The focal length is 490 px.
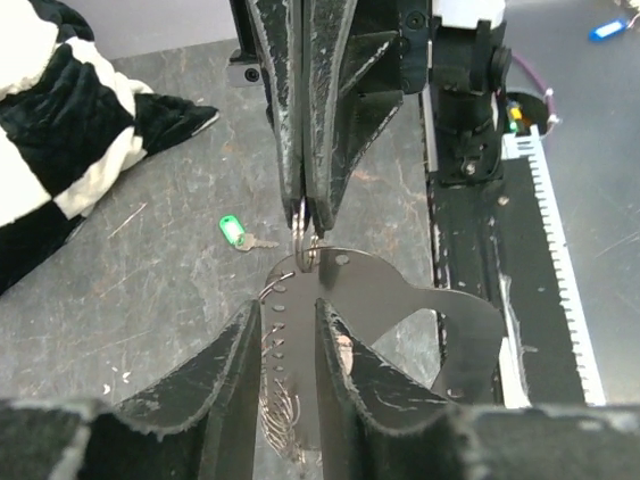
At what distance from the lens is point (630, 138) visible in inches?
22.36

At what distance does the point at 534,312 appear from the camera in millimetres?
477

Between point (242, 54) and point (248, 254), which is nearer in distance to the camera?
point (242, 54)

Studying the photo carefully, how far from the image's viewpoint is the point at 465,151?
0.581 meters

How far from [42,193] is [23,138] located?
0.220 ft

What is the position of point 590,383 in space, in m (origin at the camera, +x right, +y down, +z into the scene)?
(0.233, 0.124, 0.433)

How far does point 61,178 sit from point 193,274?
20.2 cm

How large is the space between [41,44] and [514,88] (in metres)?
0.598

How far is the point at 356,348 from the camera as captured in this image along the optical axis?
0.104 metres

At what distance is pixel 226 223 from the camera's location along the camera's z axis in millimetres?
607

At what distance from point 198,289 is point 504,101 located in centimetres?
43.9

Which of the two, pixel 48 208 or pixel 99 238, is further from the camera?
pixel 99 238

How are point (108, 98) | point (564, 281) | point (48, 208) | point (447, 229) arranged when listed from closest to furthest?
point (564, 281)
point (447, 229)
point (48, 208)
point (108, 98)

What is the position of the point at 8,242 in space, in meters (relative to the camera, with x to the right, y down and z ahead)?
(-0.381, 0.003, 0.575)

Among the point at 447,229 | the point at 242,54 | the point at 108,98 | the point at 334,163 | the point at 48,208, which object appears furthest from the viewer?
the point at 108,98

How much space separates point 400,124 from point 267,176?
0.186 metres

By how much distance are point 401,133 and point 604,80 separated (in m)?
0.252

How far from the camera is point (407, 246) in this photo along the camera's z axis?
1.790 feet

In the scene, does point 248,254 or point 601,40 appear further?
point 601,40

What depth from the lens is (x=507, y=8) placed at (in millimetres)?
733

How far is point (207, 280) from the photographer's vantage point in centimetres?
57.0

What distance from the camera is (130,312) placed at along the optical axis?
56.5cm

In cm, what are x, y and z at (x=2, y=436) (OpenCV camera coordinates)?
(-2.1, 1.3, 3.1)
